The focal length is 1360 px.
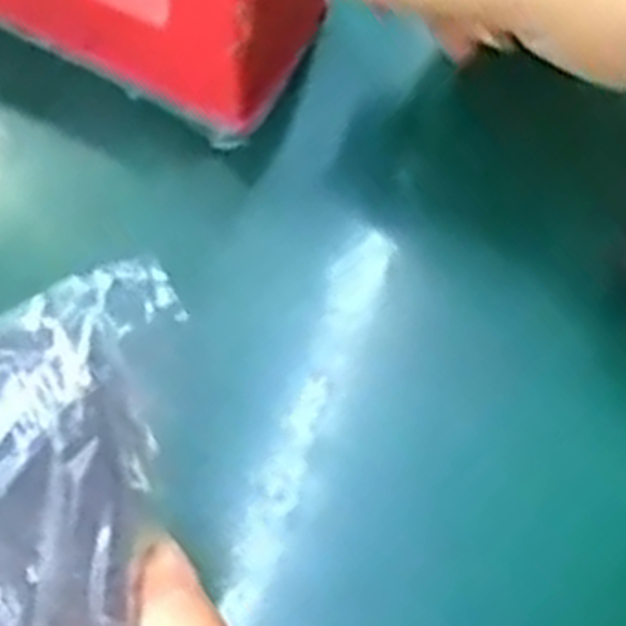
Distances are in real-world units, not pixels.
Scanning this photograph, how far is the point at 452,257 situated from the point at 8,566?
0.180 m

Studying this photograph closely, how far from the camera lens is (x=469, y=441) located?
0.382 metres

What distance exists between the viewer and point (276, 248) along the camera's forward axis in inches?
15.10

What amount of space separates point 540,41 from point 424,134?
2.83 inches

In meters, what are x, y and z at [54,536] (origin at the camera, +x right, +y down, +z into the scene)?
(-0.046, 0.039, 0.241)

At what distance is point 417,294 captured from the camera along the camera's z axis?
38.4 cm

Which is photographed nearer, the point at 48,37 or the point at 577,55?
the point at 577,55

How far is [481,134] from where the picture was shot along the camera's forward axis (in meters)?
0.376

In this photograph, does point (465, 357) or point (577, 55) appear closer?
point (577, 55)

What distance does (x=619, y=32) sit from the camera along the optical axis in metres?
0.297

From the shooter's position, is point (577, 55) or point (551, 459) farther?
point (551, 459)

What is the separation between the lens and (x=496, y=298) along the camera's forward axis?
0.379m

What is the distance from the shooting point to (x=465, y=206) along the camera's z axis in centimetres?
37.8

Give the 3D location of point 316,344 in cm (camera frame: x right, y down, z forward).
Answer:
(0.1, 0.9, 38.7)

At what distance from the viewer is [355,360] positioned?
38.5 cm

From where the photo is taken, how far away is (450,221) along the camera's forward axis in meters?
0.380

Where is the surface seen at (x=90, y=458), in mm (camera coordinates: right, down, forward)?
(-39, 25, 240)

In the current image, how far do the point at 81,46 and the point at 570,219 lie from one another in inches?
5.61

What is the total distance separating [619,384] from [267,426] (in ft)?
0.325

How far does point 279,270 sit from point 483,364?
6.3 centimetres

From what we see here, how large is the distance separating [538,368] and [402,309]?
0.041 meters
